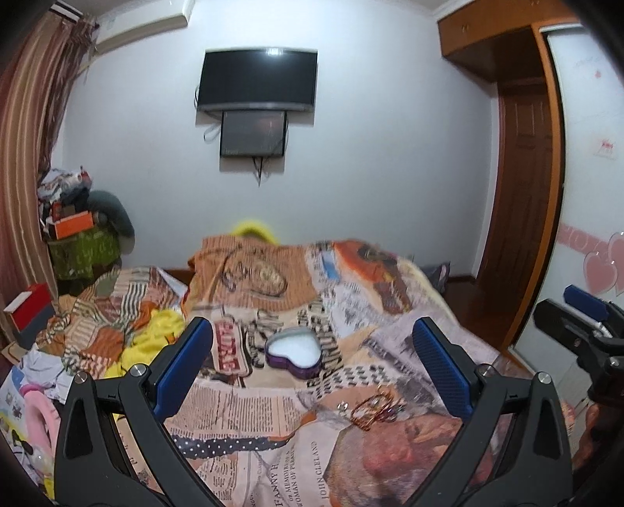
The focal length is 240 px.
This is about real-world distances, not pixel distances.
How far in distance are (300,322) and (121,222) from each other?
59.30 inches

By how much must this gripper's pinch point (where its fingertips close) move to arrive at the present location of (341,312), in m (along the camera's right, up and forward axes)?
(0.065, -0.106, 0.409)

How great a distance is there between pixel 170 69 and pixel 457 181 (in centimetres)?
237.0

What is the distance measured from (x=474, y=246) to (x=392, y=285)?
177.6 cm

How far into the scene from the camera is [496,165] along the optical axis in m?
1.625

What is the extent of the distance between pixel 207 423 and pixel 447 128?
7.084 feet

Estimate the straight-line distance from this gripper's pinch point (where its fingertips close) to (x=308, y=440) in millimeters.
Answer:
196

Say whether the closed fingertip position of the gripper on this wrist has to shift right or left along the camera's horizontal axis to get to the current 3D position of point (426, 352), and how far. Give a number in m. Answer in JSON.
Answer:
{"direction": "right", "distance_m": 0.052}

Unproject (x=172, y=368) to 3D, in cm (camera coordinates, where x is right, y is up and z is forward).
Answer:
(-5.2, -4.3, 7.0)

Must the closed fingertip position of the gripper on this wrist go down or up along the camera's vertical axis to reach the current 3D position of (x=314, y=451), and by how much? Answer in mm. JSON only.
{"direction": "down", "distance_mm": 182}

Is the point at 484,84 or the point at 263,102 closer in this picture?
the point at 263,102

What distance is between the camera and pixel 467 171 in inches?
66.07

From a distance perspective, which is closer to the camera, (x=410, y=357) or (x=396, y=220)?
(x=410, y=357)

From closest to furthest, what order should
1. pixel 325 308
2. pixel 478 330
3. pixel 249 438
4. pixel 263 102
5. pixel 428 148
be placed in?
pixel 249 438, pixel 325 308, pixel 263 102, pixel 478 330, pixel 428 148

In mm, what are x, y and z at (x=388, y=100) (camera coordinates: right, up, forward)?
(535, 1067, 1391)

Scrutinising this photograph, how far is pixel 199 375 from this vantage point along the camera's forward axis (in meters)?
0.316

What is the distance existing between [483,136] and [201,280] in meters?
2.400

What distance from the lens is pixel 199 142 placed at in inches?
50.97

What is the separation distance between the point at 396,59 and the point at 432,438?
203.4 cm

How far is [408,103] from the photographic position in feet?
4.647

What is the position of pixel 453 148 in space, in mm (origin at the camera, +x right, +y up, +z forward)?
(1150, 840, 1588)

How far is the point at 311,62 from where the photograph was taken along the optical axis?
1.174 metres

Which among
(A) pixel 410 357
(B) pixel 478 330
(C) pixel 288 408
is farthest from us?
(B) pixel 478 330

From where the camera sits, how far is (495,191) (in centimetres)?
167.4

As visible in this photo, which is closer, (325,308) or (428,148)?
(325,308)

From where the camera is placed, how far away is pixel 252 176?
56.59 inches

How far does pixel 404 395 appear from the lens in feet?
0.894
